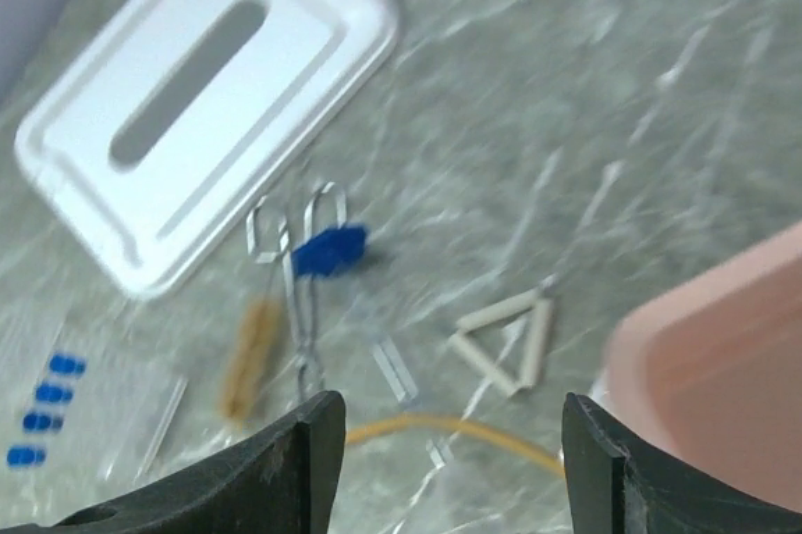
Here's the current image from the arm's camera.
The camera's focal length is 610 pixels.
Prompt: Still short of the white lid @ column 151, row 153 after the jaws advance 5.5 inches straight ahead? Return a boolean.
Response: true

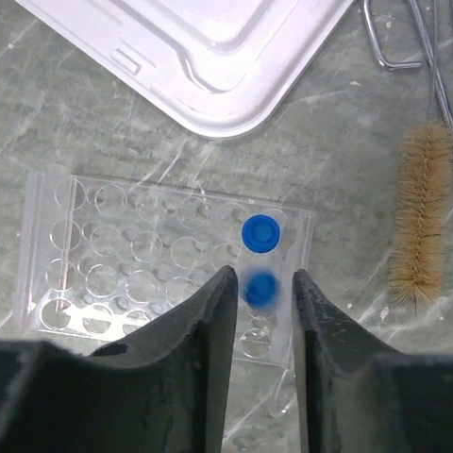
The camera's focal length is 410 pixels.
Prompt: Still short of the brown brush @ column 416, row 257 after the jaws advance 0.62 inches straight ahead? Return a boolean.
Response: true

